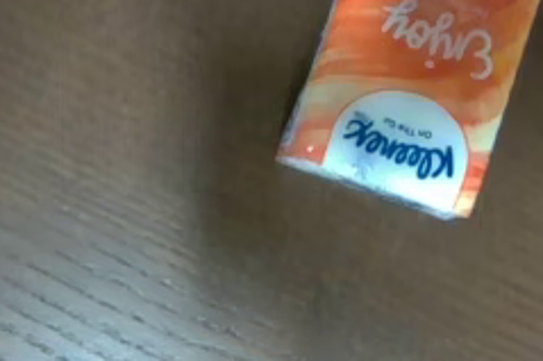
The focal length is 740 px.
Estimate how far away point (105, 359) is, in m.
0.20
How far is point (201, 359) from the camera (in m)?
0.21
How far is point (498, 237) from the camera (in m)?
0.22
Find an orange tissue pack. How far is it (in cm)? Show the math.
Position in the image: (394, 128)
Edge pixels: (326, 26), (507, 92)
Size in pixels = √((507 − 326)² + (92 − 26)²) = 193 px
Physical size ≈ 5.1 cm
Distance from the camera = focal length × physical size ÷ size in pixels = 740 × 5.1 ÷ 193 = 19.6 cm
